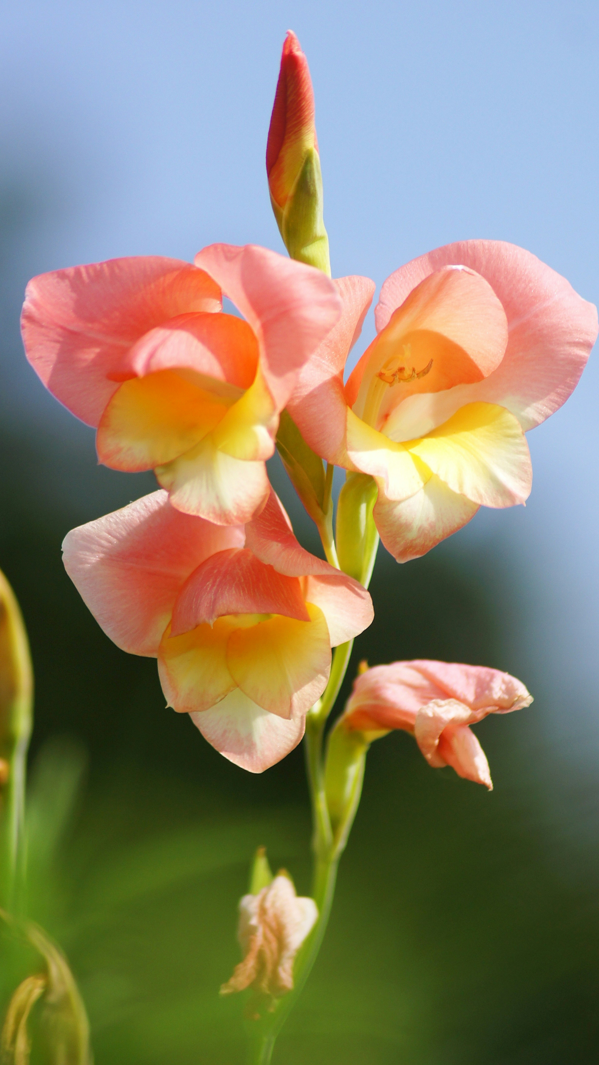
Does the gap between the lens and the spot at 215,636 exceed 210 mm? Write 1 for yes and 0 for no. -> 1
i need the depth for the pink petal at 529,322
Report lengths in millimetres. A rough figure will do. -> 285 mm
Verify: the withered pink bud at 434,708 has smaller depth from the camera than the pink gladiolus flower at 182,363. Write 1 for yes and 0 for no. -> 0
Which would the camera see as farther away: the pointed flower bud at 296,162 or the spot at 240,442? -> the pointed flower bud at 296,162
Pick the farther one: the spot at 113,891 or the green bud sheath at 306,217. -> the green bud sheath at 306,217
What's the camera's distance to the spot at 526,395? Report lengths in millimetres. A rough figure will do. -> 287 mm
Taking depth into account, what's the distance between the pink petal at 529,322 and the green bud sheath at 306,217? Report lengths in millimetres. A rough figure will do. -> 72 mm
